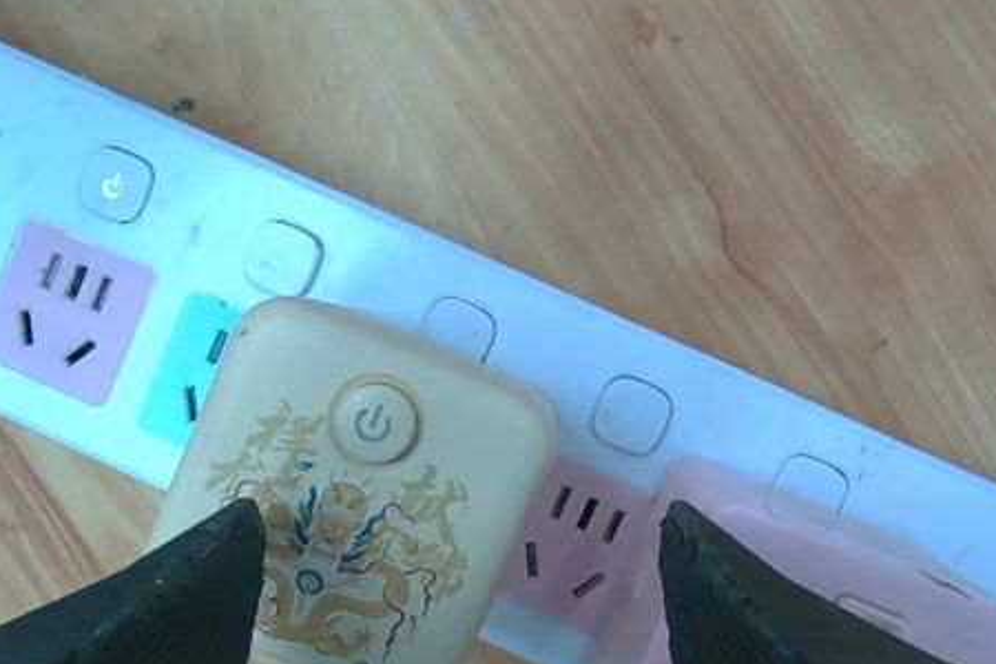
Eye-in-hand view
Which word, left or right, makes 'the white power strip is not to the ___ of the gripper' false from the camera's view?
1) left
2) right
1

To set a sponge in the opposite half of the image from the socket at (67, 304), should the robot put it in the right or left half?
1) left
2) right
2

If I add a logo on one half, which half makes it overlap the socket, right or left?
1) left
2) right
1

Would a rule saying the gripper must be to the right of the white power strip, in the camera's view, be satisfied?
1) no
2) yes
2

